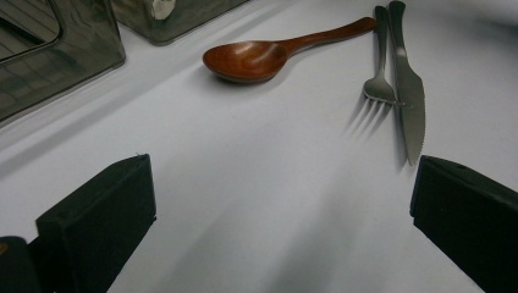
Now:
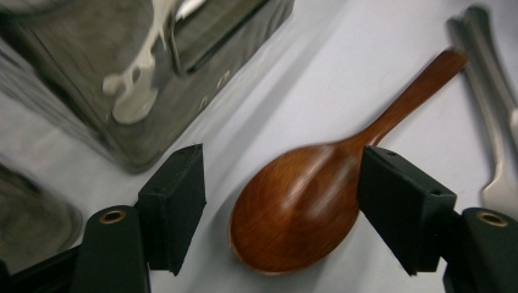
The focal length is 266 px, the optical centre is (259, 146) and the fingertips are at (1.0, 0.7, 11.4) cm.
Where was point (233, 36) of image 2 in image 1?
out of view
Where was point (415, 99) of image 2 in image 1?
[333, 33]
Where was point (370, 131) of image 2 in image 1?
[298, 39]
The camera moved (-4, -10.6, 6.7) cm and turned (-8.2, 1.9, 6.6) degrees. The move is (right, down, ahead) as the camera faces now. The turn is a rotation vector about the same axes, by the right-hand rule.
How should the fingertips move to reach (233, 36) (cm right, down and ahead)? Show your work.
Match in image 1: out of view, so can't triangulate
Estimated depth ≈ 12.4 cm
Right of the camera = (x - centre x) · depth / focal length = (233 - 259) · 12.4 / 266 = -1.2 cm
Down from the camera = (y - centre y) · depth / focal length = (36 - 146) · 12.4 / 266 = -5.1 cm
Offset = (right, down, depth) - fingertips = (-1.2, -5.1, 12.4) - (1.0, 0.7, 11.4) = (-2.2, -5.8, 1.0) cm
Would closing now pinch that exact spot? no
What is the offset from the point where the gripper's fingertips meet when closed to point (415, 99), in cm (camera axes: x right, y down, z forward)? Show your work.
Match in image 1: (333, 33)
Lens distortion: small
With the camera's turn undone = (333, 33) rotated by (8.2, -1.9, -6.6) degrees = (312, -22)
Parallax in y = -22 - 99 = -121 px
Pixels from centre = -22 - 146 = -168 px
Depth = (focal length · move down - pixels from centre · move ahead) / parallax = (266 · (-10.6) - (-168) · 6.7) / (-121) = (-2819.6 - (-1125.6)) / (-121) = -1694 / (-121) = 14.0 cm
Right of the camera = (x - centre x) · depth / focal length = (415 - 259) · 14.0 / 266 = 8.2 cm
Down from the camera = (y - centre y) · depth / focal length = (99 - 146) · 14.0 / 266 = -2.5 cm
Offset = (right, down, depth) - fingertips = (8.2, -2.5, 14.0) - (1.0, 0.7, 11.4) = (7.2, -3.2, 2.6) cm
Would closing now pinch that exact spot? no
